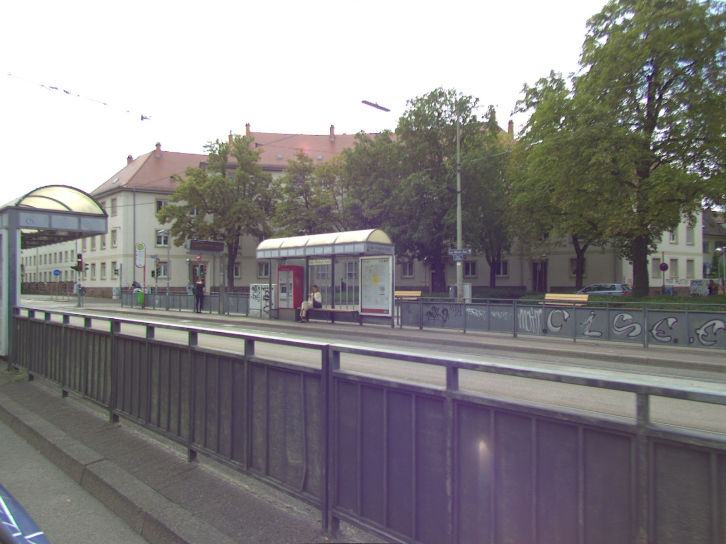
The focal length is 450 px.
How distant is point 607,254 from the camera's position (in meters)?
38.4

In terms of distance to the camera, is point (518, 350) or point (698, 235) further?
point (698, 235)

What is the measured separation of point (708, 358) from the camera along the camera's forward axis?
780 cm

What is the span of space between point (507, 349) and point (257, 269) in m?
40.1

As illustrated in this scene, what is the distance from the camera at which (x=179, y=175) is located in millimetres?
46909

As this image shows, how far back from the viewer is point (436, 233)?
2950cm

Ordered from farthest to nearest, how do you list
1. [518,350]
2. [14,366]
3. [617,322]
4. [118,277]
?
[118,277] > [617,322] > [518,350] > [14,366]

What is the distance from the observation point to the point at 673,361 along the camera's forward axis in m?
7.74

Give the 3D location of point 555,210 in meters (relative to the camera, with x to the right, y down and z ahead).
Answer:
(10.53, -3.27, 24.94)

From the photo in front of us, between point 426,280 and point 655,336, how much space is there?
36.7m

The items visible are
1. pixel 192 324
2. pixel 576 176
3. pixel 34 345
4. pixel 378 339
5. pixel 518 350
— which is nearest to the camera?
pixel 34 345

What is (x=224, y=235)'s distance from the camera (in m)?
46.2

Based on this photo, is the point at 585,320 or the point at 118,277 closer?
the point at 585,320

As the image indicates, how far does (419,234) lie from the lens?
83.6 ft

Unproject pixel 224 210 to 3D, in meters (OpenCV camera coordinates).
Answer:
(-12.55, -5.40, 40.70)

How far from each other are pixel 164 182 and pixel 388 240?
126 feet

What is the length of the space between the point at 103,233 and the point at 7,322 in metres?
1.92

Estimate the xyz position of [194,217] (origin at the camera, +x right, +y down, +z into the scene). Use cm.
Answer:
(-1701, -539, 4548)

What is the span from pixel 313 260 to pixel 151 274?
108ft

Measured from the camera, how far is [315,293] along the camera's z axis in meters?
16.0

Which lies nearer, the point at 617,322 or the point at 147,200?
the point at 617,322

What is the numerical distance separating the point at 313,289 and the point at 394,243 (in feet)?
12.0

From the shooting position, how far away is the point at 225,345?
36.0ft
